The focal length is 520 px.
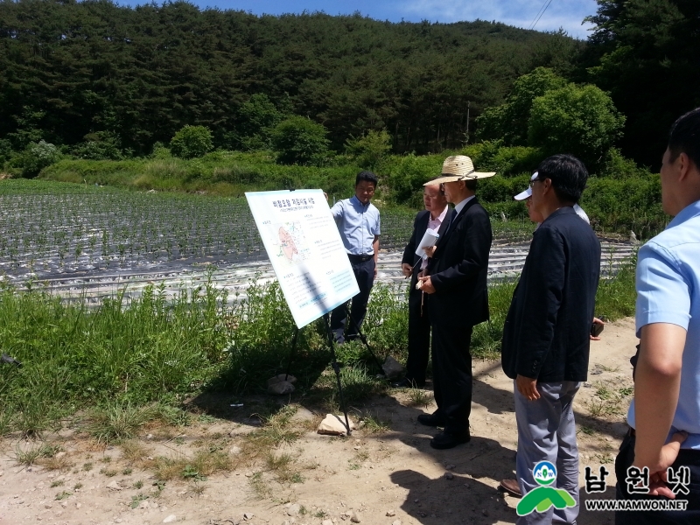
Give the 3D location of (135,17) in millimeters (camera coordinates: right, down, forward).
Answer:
(-28953, -32963, 70375)

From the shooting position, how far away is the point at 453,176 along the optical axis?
10.5 feet

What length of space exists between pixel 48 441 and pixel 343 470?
1836mm

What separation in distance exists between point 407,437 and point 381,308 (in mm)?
2043

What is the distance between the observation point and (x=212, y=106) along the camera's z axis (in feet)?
184

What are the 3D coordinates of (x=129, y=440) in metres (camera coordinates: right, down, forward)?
(-1.36, 1.10, 3.21)

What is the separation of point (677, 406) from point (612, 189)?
16.6 meters

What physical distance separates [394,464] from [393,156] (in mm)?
26570

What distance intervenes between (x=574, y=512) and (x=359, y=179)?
11.2ft

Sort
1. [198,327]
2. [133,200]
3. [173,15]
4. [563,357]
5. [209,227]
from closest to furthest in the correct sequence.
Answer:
[563,357], [198,327], [209,227], [133,200], [173,15]

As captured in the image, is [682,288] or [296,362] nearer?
[682,288]

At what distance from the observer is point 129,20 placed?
6956cm

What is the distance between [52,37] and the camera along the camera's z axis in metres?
58.5

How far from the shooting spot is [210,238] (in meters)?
11.8

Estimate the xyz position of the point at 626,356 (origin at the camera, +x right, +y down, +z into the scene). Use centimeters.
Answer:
(254, 86, 480)

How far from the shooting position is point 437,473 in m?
2.93

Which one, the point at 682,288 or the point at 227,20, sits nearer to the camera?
the point at 682,288

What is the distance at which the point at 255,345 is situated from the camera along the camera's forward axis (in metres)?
4.36

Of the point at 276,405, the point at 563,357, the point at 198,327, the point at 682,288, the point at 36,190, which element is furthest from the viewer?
the point at 36,190

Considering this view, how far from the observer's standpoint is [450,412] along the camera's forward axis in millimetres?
3158

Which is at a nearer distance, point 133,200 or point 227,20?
point 133,200

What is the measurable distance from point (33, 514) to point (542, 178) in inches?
114

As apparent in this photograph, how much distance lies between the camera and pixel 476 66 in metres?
46.9
